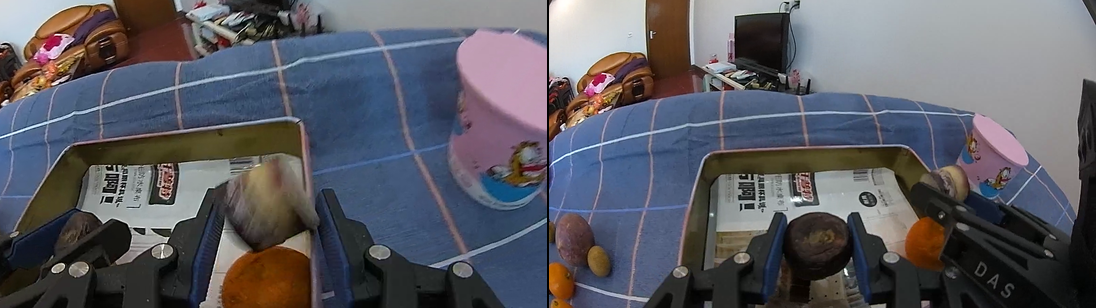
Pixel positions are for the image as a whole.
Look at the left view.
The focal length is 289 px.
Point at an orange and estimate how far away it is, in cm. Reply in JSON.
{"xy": [270, 287], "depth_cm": 10.6}
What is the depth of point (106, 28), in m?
2.76
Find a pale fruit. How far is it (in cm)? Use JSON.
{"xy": [272, 207], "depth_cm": 9.8}
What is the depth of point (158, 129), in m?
0.24
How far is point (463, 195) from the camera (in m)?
0.16
